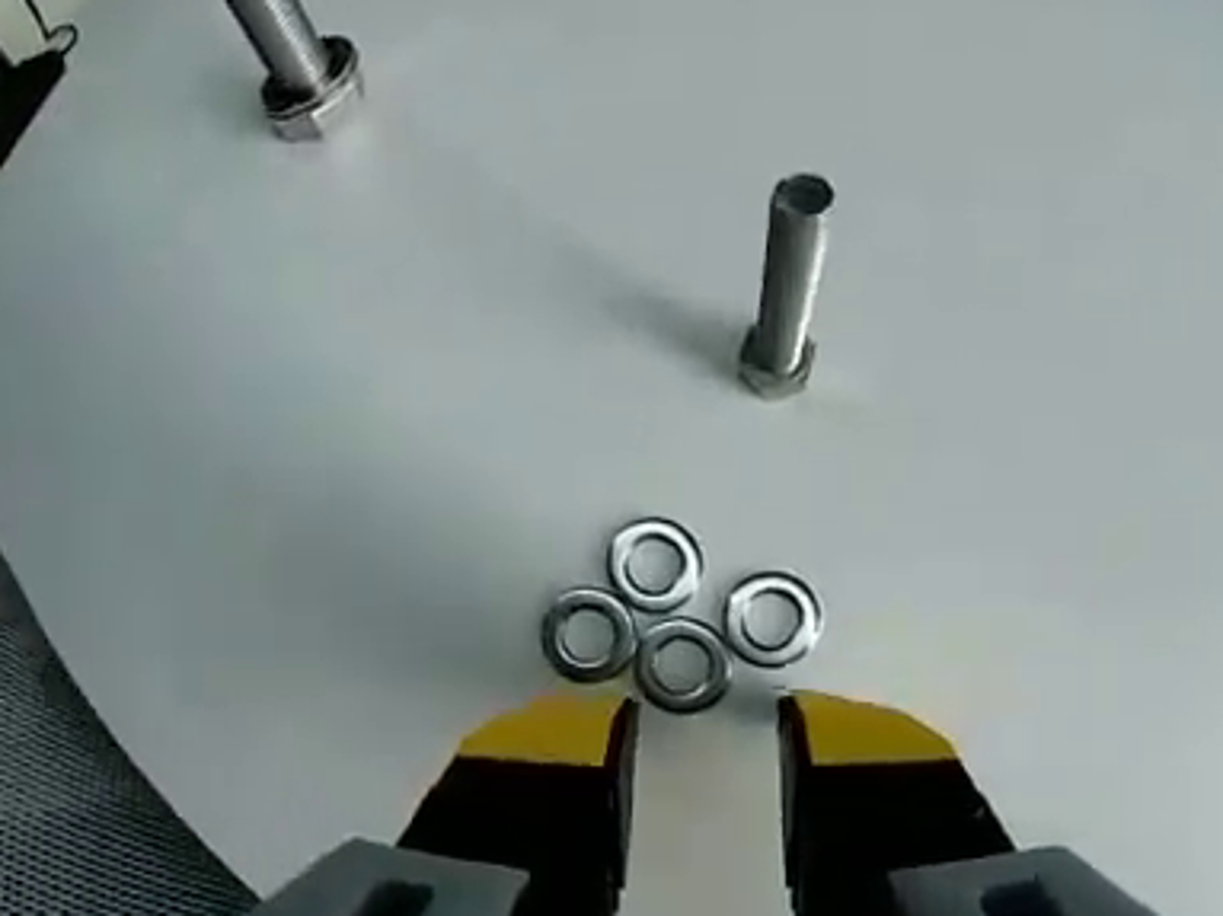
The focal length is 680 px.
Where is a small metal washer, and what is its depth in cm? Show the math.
Pixel: (637, 534)
Edges: (621, 531), (688, 599)
Size in pixels = sqrt((688 - 621)^2 + (599 - 531)^2) = 95 px
Physical size: about 1.9 cm
Depth = focal length * physical size / size in pixels = 680 * 1.9 / 95 = 13.6 cm
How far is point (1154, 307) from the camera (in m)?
0.15
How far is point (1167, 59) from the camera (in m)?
0.19
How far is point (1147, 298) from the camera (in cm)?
15.1
